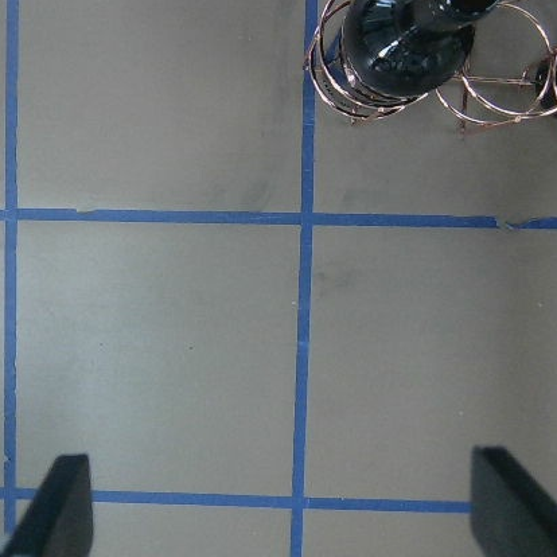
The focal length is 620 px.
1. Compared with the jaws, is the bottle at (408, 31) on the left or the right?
right
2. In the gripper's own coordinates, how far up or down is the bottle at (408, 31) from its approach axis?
up 146 millimetres
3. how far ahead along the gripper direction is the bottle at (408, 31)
roughly 167 millimetres
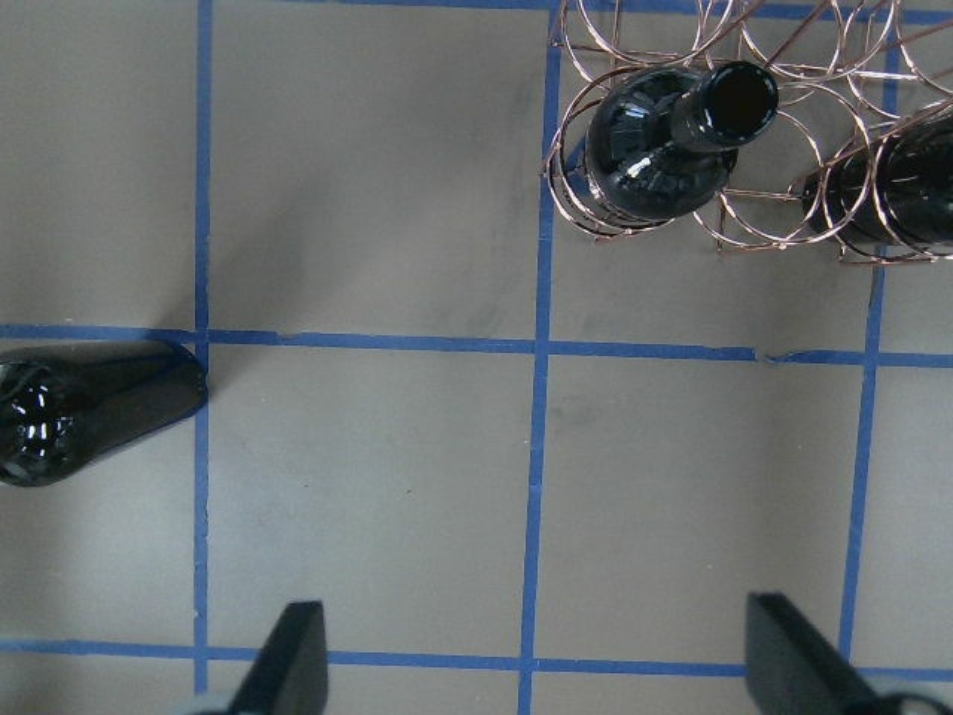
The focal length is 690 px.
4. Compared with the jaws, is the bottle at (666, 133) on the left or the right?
right
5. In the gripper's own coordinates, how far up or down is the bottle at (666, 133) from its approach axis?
up 141 millimetres
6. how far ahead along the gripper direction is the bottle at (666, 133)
roughly 143 millimetres
